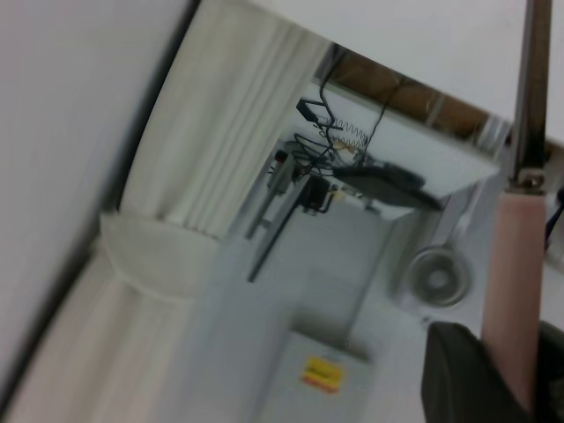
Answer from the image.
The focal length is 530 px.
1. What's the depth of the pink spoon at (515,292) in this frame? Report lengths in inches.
4.6 in.
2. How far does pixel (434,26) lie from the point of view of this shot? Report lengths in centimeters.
54.9 cm.
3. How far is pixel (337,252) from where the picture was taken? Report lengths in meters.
2.505 m.
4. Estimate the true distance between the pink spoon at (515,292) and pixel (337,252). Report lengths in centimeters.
240.5 cm.
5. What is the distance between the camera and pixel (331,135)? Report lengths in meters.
1.326 m.
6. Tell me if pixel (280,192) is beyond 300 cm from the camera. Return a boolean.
False
